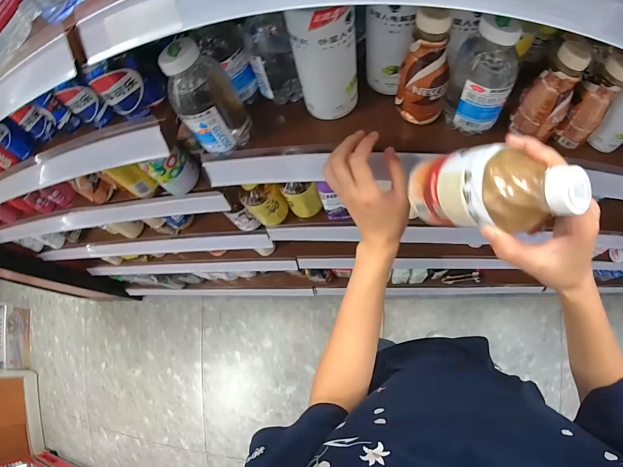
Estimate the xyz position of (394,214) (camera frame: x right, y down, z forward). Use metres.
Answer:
(0.090, -0.022, 0.379)

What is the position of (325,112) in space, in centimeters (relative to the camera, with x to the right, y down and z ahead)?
(1.3, -15.0, 41.9)

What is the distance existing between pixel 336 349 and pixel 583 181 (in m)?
0.319

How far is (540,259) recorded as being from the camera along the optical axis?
21.7 cm

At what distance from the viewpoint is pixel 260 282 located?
1500 mm

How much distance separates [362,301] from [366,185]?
0.135m

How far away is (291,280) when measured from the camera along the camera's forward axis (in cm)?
137.4

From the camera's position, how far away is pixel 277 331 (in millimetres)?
1549

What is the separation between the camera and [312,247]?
105.4cm

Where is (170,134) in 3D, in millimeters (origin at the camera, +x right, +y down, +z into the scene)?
(-167, -118, 376)

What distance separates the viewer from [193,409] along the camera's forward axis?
5.131 feet

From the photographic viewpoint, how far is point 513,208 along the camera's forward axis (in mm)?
203

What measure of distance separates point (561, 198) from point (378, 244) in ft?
0.788

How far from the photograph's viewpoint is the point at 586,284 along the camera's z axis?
0.729 ft

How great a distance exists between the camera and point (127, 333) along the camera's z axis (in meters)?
1.755
